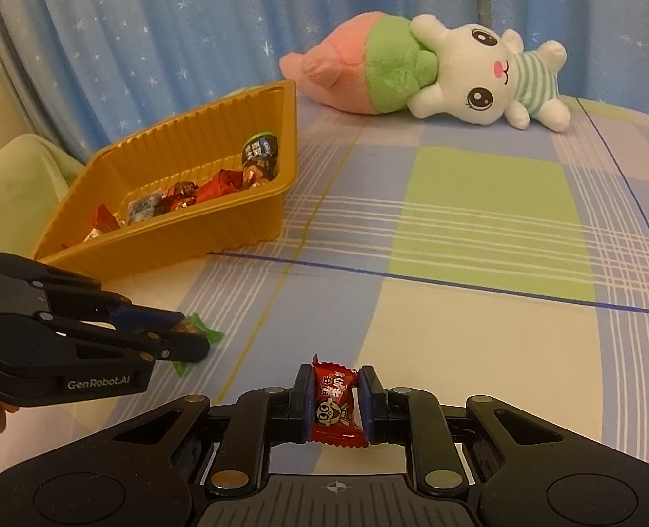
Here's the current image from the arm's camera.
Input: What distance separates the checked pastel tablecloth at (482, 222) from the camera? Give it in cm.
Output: Approximately 26.6 centimetres.
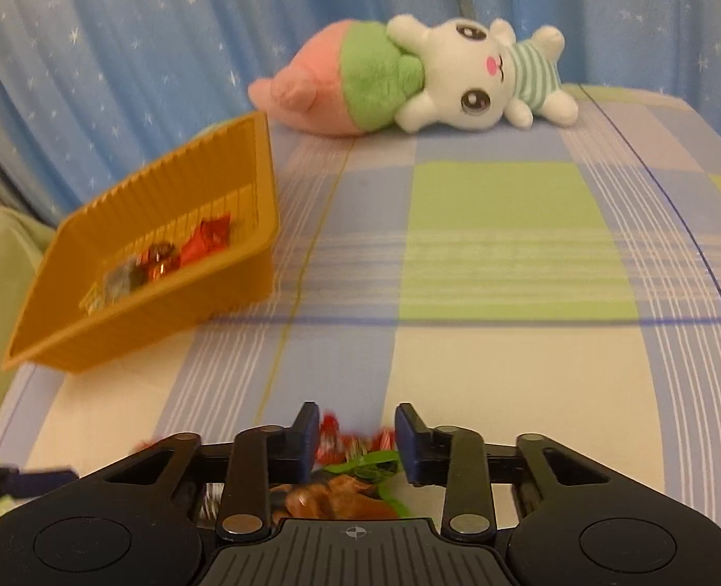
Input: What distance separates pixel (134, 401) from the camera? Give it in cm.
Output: Approximately 24.2 centimetres.
